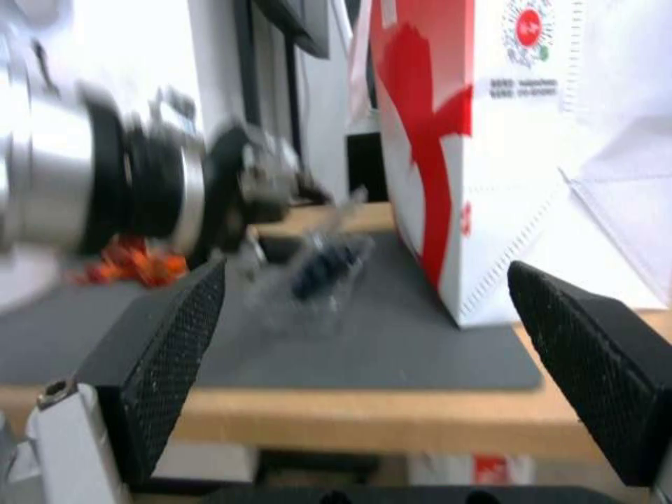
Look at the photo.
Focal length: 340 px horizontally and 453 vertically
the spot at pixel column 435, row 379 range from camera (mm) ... 258
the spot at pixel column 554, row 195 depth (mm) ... 294
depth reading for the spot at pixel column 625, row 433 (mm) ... 74
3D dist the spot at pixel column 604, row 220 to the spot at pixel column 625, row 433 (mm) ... 289
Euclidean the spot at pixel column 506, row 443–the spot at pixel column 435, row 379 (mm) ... 56
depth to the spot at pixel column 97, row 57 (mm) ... 882
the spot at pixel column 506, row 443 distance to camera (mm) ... 221
